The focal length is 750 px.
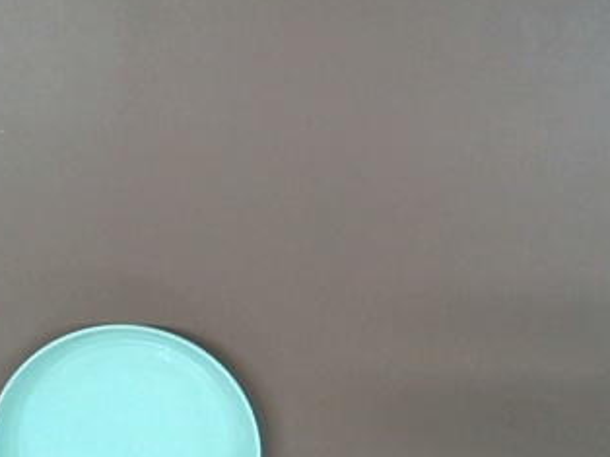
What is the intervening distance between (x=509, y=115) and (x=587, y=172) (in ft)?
0.229

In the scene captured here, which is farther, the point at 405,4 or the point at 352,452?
the point at 352,452

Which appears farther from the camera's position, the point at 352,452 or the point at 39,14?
the point at 352,452

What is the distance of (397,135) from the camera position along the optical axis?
1.775 feet

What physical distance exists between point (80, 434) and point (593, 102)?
1.455ft

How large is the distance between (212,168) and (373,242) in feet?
0.420

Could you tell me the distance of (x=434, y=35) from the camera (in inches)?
21.01

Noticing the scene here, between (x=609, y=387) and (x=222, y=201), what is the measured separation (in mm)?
317

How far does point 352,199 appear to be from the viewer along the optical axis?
545 mm

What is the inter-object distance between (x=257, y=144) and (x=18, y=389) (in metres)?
0.246

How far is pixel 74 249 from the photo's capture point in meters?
0.539

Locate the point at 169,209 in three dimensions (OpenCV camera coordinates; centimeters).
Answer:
(-9.8, -1.4, 53.9)

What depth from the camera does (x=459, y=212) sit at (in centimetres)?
55.0

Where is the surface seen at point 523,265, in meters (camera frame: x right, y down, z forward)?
(0.158, 0.027, 0.558)

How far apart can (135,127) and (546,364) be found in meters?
0.347

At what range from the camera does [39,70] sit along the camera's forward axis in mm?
522

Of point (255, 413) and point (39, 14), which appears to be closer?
point (39, 14)

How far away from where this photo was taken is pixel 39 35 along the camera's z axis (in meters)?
0.519

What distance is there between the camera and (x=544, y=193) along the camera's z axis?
55.2 centimetres

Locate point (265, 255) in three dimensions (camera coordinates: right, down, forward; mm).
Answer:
(-30, 20, 547)

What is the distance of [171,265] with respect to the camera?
54.4cm
